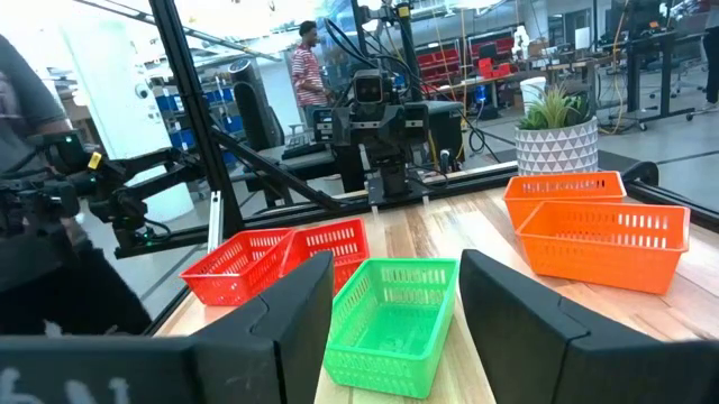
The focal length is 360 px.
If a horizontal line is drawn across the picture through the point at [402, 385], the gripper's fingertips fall above it.
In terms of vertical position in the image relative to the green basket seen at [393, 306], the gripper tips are further up.
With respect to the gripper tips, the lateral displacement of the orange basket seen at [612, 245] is 24.6 cm to the right.
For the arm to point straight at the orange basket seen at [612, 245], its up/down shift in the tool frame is 11.4 cm down.
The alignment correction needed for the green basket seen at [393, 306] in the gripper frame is 2.8 cm to the right and 21.1 cm down.
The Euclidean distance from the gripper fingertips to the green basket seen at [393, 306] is 33.9 cm.
